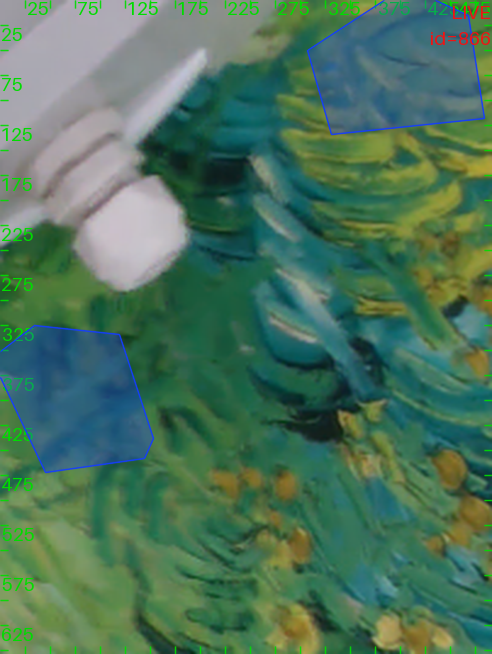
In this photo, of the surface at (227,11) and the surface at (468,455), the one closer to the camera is the surface at (227,11).
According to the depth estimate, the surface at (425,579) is 42.8 cm from the camera.
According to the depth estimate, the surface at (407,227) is 43.5 cm from the camera.
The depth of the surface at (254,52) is 43.9 cm.
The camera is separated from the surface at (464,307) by 43.2 cm.
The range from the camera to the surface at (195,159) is 43.9 cm.
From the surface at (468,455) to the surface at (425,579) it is 5.2 cm.
